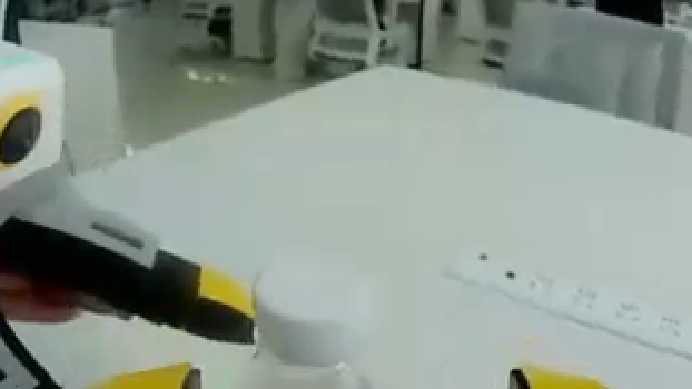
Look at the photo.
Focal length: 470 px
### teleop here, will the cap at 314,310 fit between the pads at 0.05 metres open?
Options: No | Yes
Yes

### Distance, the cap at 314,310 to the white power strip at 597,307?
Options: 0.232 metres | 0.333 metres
0.333 metres

